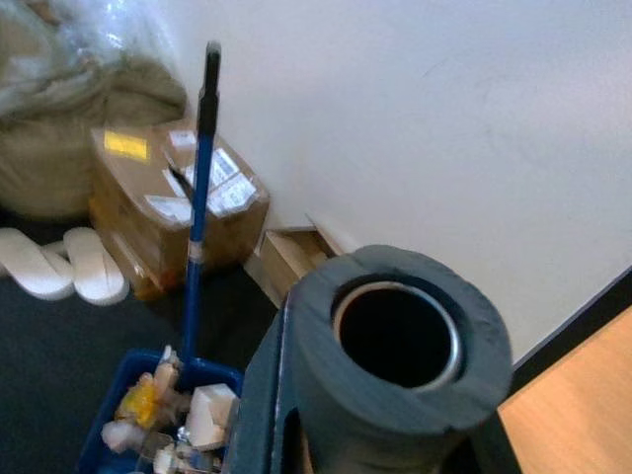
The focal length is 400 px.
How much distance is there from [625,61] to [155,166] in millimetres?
941

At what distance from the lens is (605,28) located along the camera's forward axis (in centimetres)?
47.3

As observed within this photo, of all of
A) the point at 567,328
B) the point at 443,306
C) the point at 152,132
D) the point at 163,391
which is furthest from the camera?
the point at 152,132

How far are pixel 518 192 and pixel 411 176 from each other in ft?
0.598

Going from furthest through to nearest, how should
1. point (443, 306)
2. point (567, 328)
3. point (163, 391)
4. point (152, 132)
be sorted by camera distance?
point (152, 132) > point (163, 391) > point (567, 328) > point (443, 306)

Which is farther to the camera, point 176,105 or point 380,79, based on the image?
point 176,105

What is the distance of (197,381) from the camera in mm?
852

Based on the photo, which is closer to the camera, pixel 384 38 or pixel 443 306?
pixel 443 306

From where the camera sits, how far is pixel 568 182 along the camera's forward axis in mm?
548

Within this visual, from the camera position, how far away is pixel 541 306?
0.627 meters

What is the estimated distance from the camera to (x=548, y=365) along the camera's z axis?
0.645 metres

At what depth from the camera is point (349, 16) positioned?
70.2 centimetres

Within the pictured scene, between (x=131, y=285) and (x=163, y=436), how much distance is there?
0.418 metres

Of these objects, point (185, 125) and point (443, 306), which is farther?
point (185, 125)

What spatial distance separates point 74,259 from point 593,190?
45.86 inches

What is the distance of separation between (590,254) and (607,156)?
0.456 feet

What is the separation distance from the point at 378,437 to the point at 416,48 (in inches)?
26.54

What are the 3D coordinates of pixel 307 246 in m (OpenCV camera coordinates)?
(-0.020, 0.034, 0.867)

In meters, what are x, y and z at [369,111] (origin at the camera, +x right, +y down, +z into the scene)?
(0.098, -0.221, 0.731)

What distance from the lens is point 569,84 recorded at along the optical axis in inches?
20.18

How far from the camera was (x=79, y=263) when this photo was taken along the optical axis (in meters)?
1.056

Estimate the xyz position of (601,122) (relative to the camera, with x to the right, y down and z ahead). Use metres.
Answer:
(0.363, -0.137, 0.503)

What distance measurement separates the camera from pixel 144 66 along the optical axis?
104.1cm
